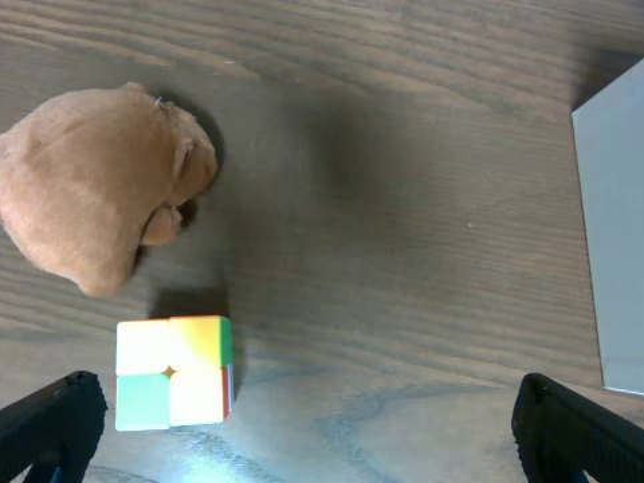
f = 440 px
(1) Suppose the image is a map with north at the top. Is the brown plush toy north of the colour cube seen at [175, 372]?
Solution: Yes.
(2) Compared with the left side of the image, does the right side show less or more of the brown plush toy?
Solution: Less.
